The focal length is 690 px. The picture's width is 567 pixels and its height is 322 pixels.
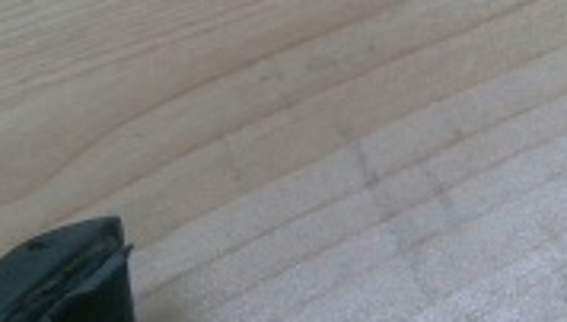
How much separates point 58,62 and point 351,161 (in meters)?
0.057

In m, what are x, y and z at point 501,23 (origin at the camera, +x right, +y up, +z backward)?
(0.040, 0.025, -0.122)

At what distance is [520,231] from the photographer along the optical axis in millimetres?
103

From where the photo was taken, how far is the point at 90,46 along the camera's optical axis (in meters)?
0.132

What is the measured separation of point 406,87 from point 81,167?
0.056m

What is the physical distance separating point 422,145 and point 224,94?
35mm

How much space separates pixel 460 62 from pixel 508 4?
1.6 cm

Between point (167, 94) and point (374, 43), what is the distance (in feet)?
0.122

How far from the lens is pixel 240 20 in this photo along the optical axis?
131 mm

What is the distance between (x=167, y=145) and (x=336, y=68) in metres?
0.032

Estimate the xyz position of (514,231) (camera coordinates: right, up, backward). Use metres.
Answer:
(0.036, -0.011, -0.103)

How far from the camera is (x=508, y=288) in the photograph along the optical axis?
9.8 centimetres

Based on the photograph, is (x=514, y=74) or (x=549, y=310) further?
(x=514, y=74)

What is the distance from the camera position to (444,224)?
0.344ft

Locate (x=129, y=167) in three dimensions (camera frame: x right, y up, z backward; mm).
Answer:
(-25, -1, -118)

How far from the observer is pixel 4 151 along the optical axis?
12.4cm

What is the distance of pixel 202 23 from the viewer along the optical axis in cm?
13.1

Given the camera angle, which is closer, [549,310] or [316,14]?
[549,310]

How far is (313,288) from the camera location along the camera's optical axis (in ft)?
0.339

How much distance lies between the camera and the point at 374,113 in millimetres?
117

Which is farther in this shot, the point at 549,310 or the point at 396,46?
the point at 396,46
